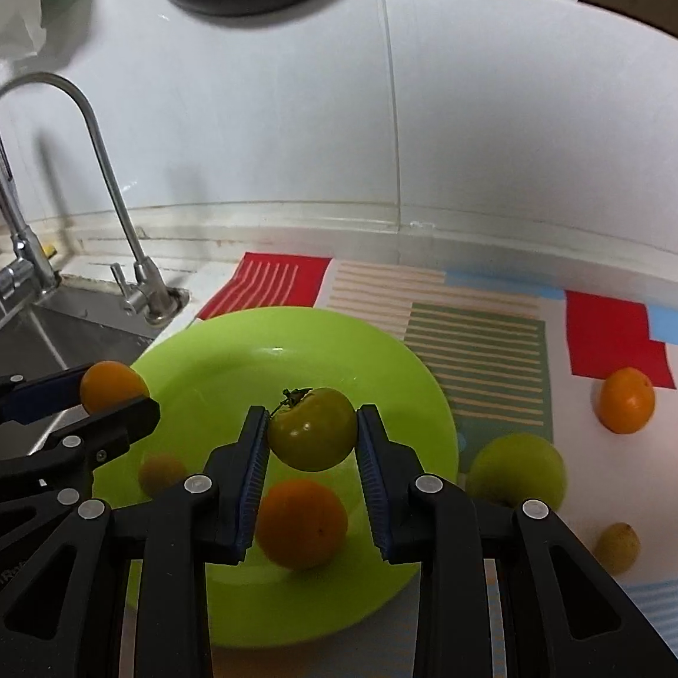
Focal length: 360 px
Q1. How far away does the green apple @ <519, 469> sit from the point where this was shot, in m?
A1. 0.123 meters.

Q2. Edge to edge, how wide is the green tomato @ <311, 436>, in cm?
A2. 2.8 centimeters.

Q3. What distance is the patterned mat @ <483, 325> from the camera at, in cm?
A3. 24.6 centimeters.

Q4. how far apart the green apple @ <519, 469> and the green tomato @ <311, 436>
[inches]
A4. 3.7 inches.

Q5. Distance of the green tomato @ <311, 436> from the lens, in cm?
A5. 10.1 centimeters.

